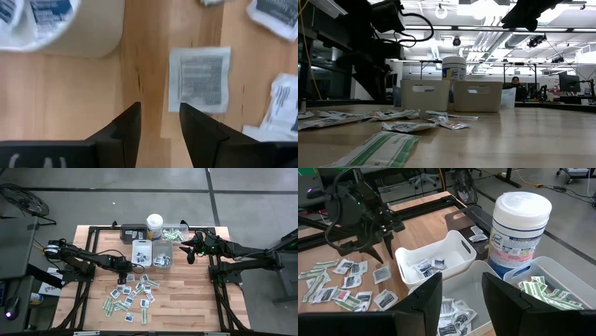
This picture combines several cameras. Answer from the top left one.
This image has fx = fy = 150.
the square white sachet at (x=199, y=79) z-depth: 125mm
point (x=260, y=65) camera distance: 124mm
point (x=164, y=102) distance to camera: 131mm
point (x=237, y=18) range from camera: 124mm
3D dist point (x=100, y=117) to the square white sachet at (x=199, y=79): 93mm
